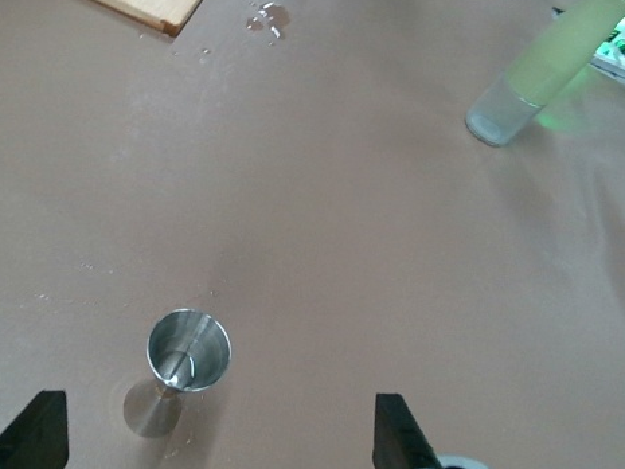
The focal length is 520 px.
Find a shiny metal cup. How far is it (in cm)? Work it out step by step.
Location: (187, 344)
Edges: (147, 350), (230, 350)
Size in pixels = 230 - 147 = 83 px
True size ≈ 4.7 cm
Depth = focal length × true size / size in pixels = 520 × 4.7 / 83 = 29.4 cm
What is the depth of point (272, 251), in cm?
49.2
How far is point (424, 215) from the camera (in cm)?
59.6
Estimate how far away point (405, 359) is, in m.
0.473
